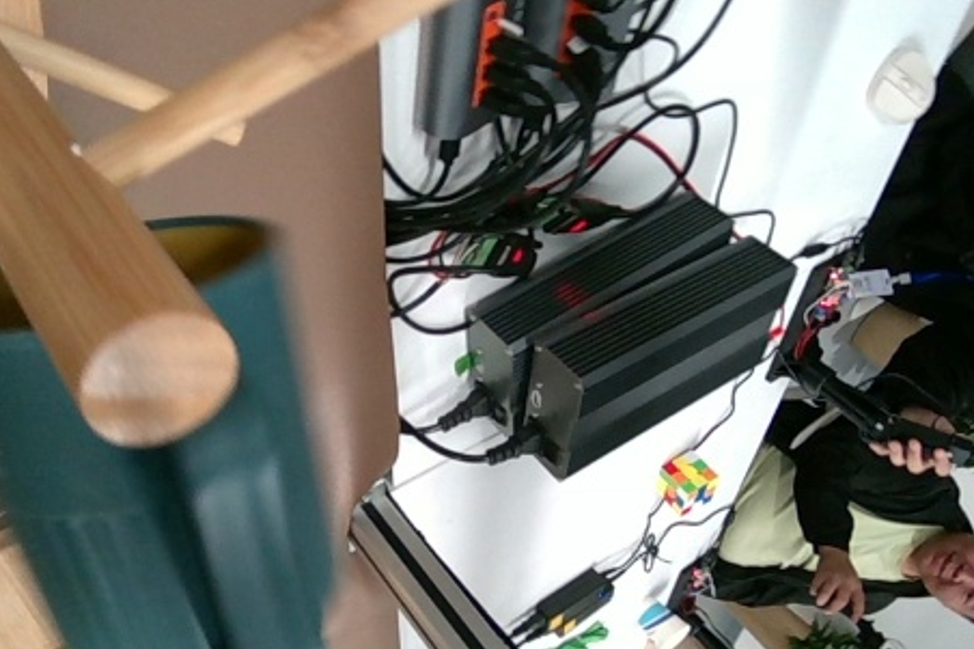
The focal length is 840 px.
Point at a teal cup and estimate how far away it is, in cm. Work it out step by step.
Pixel: (182, 555)
Edge pixels: (7, 511), (306, 437)
Size in pixels = √((306 - 7)² + (511 - 437)²) = 308 px
True size ≈ 5.9 cm
Depth = focal length × true size / size in pixels = 840 × 5.9 / 308 = 16.1 cm
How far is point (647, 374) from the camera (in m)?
0.644
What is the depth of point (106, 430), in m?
0.127
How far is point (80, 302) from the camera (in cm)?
12.4
